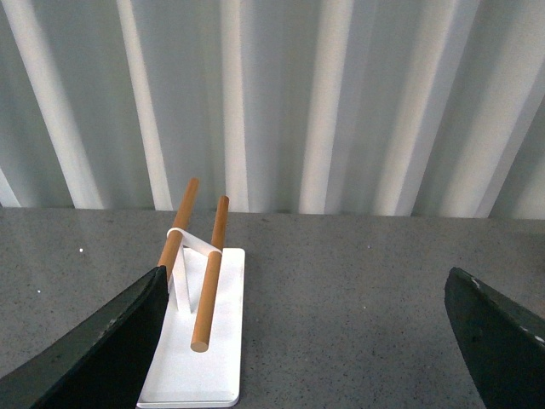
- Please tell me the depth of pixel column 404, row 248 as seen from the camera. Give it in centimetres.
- ~58.7 centimetres.
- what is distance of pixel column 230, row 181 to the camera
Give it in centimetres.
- ~64.6 centimetres.
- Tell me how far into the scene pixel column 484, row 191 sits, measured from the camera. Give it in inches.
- ~24.6 inches.
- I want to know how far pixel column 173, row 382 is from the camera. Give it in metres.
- ~0.357 metres.
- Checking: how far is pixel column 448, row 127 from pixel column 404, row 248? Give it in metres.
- ~0.231 metres.
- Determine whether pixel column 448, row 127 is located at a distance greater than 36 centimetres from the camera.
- Yes.
